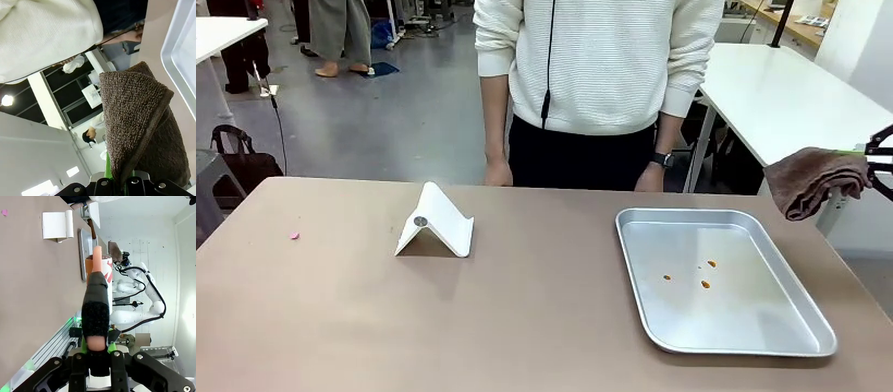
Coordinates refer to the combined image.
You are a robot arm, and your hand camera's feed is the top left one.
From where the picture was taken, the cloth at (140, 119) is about 5 inches away.
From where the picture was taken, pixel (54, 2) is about 18 inches away.
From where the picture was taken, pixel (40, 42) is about 20 inches away.
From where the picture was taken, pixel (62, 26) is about 19 inches away.
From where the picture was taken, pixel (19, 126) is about 129 inches away.
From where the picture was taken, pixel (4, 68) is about 20 inches away.
